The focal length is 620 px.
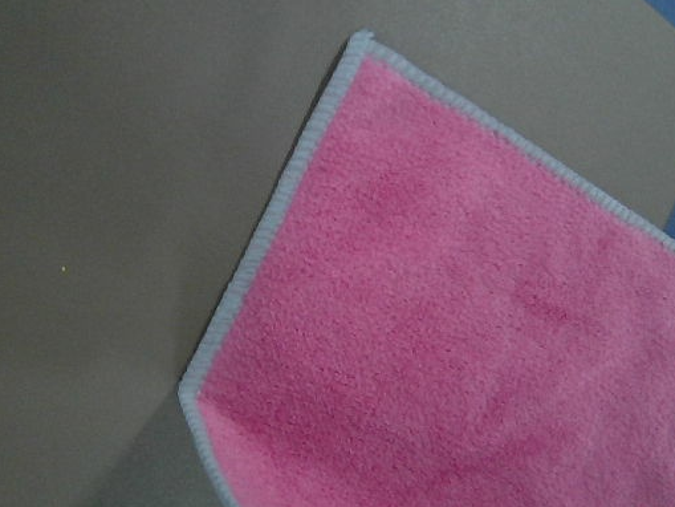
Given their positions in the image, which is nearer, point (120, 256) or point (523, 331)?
point (120, 256)

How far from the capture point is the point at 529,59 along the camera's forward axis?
0.23 m

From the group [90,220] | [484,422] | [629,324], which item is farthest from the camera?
[629,324]

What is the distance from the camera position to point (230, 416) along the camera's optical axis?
20.5cm

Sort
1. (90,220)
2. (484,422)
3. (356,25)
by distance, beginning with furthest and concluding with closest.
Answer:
1. (484,422)
2. (356,25)
3. (90,220)

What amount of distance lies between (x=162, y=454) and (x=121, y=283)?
2.28 inches

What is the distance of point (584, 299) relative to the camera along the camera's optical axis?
24.9cm

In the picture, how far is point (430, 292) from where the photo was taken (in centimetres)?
22.5

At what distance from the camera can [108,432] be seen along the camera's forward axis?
0.637 feet

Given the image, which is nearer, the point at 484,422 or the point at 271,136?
the point at 271,136

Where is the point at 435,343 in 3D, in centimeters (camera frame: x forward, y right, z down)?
(22.7, 3.6, 3.3)

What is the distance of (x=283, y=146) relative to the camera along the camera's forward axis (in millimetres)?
204

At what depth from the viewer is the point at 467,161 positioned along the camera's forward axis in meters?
0.22

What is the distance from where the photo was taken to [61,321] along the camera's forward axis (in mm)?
186

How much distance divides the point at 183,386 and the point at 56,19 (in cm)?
11.7

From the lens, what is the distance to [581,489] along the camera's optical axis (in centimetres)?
25.7

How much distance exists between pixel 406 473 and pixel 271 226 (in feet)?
0.34

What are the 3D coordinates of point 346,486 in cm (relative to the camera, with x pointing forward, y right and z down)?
(21.9, 0.3, 8.3)

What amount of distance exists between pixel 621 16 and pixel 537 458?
0.18 m

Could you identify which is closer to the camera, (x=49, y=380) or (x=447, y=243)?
(x=49, y=380)

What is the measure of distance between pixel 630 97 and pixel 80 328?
0.735 feet

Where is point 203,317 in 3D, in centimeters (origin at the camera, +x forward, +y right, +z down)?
(20.0, -4.4, 2.1)

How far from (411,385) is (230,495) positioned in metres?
0.07
